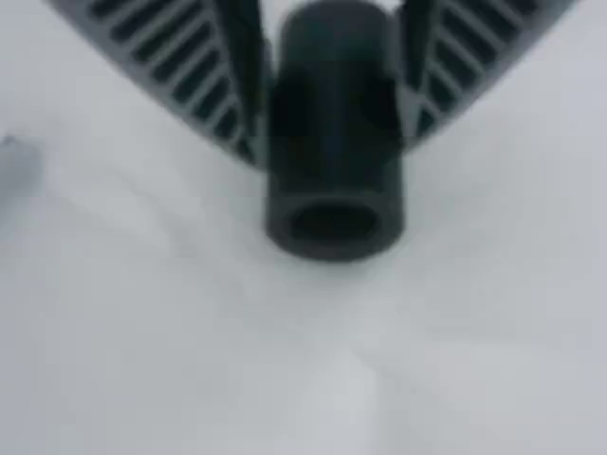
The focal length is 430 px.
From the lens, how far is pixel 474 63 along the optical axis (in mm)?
73

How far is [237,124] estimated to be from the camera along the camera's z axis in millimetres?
86

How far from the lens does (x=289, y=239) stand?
0.337 ft

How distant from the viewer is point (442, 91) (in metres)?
0.08

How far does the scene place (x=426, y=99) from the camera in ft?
0.27

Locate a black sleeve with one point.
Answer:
(335,204)

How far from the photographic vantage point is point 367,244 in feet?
0.34
